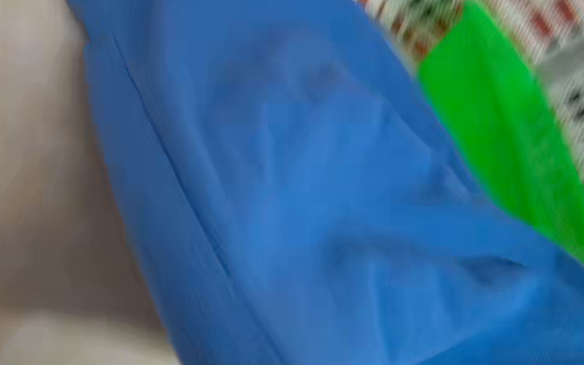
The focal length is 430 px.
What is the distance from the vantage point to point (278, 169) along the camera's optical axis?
0.797 ft

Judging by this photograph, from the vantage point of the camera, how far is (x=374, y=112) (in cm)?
33.2

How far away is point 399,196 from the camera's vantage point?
305 millimetres

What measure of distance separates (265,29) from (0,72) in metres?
0.17

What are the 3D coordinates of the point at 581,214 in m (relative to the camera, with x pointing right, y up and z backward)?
(0.405, -0.046, -0.645)

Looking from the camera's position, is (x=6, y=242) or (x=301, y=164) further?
(x=301, y=164)

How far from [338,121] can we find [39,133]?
18.3 cm

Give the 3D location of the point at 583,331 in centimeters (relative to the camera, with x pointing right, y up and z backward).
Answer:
(19.1, -9.4, -29.4)

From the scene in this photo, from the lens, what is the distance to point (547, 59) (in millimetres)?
811

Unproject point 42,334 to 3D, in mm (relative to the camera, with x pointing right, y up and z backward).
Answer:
(-108, -61, -171)

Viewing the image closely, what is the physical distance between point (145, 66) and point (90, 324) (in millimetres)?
122

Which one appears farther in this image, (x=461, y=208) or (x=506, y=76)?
(x=506, y=76)

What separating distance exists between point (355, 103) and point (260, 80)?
0.08 meters

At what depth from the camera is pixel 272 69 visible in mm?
287

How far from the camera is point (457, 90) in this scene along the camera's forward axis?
59.0 centimetres

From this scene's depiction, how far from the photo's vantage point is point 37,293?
0.18 meters

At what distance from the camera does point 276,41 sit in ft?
1.02

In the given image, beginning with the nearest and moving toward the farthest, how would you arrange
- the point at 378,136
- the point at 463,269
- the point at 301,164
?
the point at 301,164, the point at 463,269, the point at 378,136

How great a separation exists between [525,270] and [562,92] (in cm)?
63.2

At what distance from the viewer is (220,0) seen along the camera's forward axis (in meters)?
0.29

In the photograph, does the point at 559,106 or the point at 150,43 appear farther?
the point at 559,106

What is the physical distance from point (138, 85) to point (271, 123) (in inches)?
3.15

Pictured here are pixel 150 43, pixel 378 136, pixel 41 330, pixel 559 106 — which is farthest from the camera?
pixel 559 106
